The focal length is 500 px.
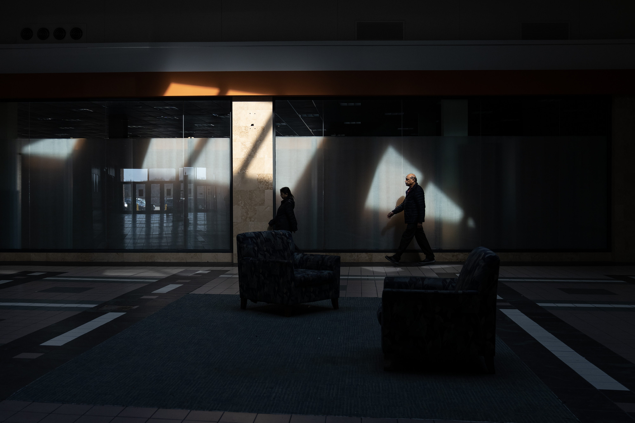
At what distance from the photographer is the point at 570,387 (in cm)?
346

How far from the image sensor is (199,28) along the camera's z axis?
1019cm

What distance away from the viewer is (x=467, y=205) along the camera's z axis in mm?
10250

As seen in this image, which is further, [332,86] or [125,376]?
[332,86]

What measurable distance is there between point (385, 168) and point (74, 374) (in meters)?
7.61

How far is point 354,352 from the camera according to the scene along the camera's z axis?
4.29 metres

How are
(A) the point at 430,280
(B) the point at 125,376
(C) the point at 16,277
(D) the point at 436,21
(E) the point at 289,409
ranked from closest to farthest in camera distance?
(E) the point at 289,409 < (B) the point at 125,376 < (A) the point at 430,280 < (C) the point at 16,277 < (D) the point at 436,21

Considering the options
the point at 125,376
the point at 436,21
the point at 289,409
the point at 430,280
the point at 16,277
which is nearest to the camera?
the point at 289,409

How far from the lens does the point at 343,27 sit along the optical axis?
10086 mm

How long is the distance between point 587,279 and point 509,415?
614 centimetres

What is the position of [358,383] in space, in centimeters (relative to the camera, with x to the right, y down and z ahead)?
(30, 123, 355)

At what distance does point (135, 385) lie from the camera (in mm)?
3523

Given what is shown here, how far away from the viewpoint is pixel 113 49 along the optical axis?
9.91 metres

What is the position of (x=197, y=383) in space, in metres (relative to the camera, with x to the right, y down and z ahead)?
(-0.86, 1.23, 3.56)

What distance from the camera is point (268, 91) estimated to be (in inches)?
386

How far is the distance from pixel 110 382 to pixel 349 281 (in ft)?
16.0

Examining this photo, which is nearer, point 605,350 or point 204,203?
point 605,350

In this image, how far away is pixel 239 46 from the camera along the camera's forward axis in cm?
977

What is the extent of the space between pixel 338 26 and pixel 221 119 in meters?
3.04

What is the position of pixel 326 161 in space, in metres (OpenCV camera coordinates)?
(0.19, -1.04, 10.28)

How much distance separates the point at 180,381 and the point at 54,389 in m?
0.84

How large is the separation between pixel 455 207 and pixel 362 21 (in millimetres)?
4237

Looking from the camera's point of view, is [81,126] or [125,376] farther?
[81,126]
